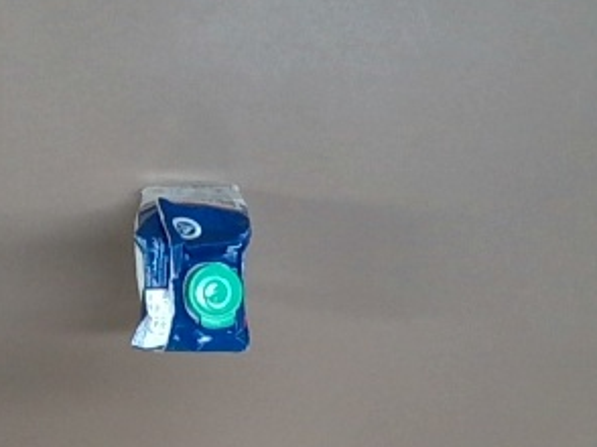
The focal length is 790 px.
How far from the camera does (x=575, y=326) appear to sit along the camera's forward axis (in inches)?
26.53

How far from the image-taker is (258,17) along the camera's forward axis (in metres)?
0.60

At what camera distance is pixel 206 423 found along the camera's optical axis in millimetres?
640

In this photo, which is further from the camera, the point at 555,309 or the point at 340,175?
the point at 555,309

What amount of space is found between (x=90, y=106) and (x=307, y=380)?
0.920ft

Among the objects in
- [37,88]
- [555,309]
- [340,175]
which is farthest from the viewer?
[555,309]

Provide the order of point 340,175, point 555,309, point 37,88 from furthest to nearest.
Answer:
point 555,309 → point 340,175 → point 37,88

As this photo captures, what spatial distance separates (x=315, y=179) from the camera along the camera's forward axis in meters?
0.63

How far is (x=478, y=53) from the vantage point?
63.1 centimetres

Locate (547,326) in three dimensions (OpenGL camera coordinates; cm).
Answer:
(19.8, -8.4, -67.0)

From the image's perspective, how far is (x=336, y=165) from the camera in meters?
0.63

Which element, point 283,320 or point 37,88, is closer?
point 37,88

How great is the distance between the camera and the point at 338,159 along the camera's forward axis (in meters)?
0.63

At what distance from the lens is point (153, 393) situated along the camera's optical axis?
2.068 feet

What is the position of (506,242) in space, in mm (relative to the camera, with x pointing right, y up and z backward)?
(162, -16, -655)

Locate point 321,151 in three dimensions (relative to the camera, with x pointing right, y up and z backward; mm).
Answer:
(16, 55, -624)

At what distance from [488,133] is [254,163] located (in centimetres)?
18.2

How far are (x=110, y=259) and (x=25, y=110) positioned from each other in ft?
0.44

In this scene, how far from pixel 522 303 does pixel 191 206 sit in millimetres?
325

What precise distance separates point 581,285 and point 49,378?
17.17 inches

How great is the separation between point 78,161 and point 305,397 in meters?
0.27

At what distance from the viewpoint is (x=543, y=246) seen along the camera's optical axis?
660 mm
